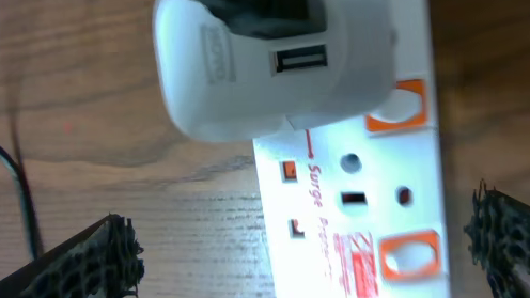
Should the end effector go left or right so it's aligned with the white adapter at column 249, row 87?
My answer: left.

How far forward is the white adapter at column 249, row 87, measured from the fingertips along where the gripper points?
That'd be 0.6 in.

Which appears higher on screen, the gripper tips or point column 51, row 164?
In the shot, point column 51, row 164 appears higher than the gripper tips.

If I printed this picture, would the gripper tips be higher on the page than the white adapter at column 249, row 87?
No.

